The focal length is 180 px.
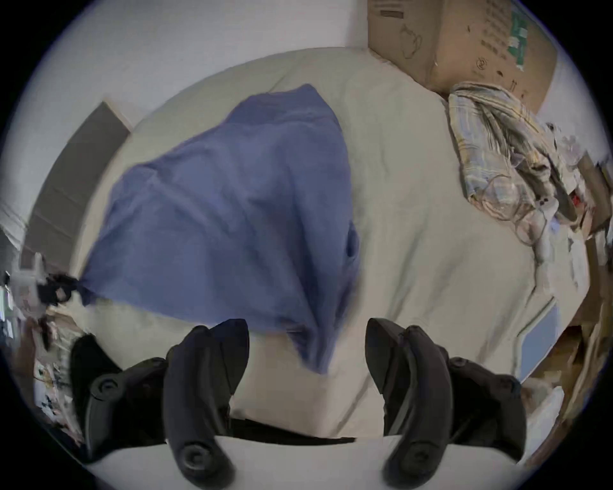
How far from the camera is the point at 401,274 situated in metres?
0.151

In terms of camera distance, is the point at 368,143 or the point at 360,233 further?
the point at 368,143

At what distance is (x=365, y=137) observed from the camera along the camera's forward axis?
219 millimetres

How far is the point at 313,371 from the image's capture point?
135 millimetres

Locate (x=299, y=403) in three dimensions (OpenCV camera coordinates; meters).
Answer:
(-0.006, 0.146, 0.126)

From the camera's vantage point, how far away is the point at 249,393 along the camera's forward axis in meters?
0.136

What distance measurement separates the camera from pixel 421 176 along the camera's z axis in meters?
0.185

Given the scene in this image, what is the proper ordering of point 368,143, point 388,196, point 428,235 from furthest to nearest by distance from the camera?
point 368,143
point 388,196
point 428,235

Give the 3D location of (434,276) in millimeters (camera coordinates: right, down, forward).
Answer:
(123, 30, 144)

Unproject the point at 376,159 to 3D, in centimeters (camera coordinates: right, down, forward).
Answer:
(8.8, -10.8, 20.2)

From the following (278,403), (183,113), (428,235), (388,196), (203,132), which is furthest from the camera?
(183,113)

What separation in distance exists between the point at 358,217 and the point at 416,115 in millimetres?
253

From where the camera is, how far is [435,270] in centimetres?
14.6

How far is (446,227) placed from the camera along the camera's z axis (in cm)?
15.8

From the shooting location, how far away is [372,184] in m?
0.190

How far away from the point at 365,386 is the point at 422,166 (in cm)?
25.7

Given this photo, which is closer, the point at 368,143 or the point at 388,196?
the point at 388,196

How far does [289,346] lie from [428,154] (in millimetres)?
291

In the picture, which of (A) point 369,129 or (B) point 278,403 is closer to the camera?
(B) point 278,403

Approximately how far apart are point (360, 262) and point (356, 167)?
11.7cm

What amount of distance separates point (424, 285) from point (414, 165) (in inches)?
6.01

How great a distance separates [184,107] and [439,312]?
2.856 ft

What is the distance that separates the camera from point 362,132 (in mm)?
223
